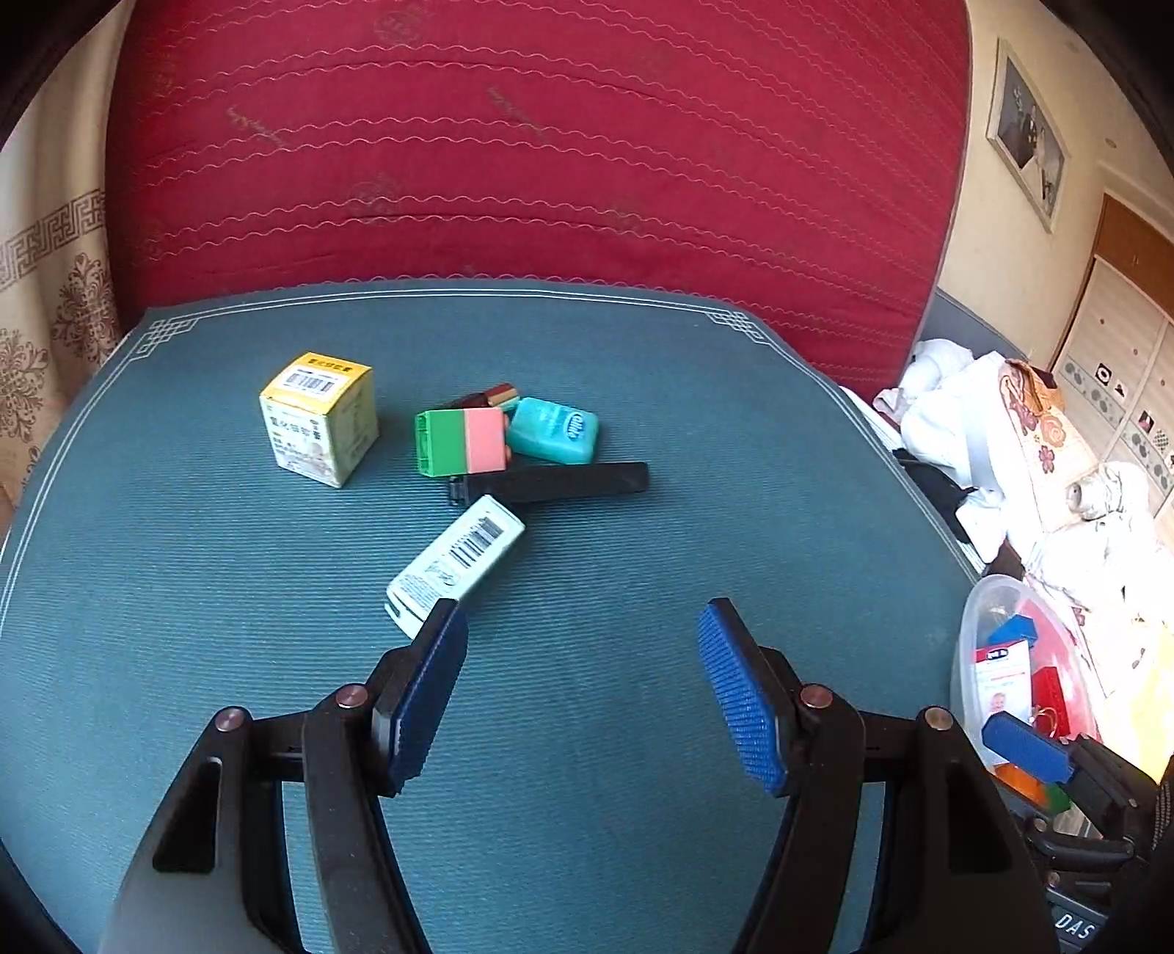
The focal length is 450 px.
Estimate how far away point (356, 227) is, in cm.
40.6
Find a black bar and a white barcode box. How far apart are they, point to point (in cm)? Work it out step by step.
Black bar: at (551, 483), depth: about 21.7 cm
White barcode box: at (456, 566), depth: about 17.2 cm
Difference in the image plane: about 4.9 cm
Depth difference = 21.7 - 17.2 = 4.5 cm
Total distance = sqrt(difference in the image plane^2 + depth difference^2) = sqrt(4.9^2 + 4.5^2) = 6.7 cm
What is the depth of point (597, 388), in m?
0.329
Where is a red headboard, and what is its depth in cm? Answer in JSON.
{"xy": [529, 147], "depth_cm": 41.8}
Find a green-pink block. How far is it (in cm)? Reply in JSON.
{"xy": [461, 441], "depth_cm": 20.8}
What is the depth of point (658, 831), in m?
0.134
